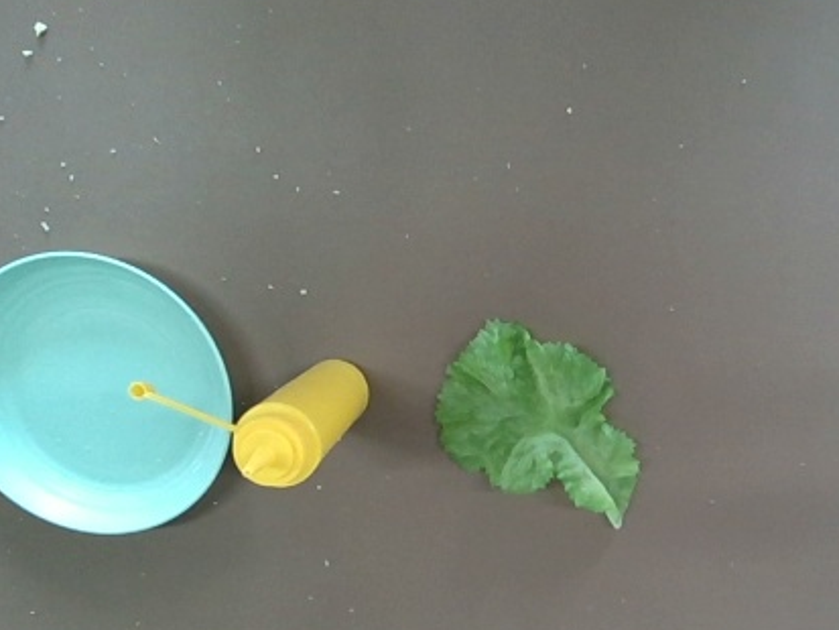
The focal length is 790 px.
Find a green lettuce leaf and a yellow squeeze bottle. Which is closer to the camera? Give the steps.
Green lettuce leaf: pixel (537, 421), depth: about 55.6 cm
Yellow squeeze bottle: pixel (301, 423), depth: about 42.1 cm
Depths: 42.1 < 55.6
Answer: yellow squeeze bottle
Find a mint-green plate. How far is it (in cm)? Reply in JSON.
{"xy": [82, 393], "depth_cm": 55.9}
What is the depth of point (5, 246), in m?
0.54
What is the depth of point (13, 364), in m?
0.55
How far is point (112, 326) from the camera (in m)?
0.55
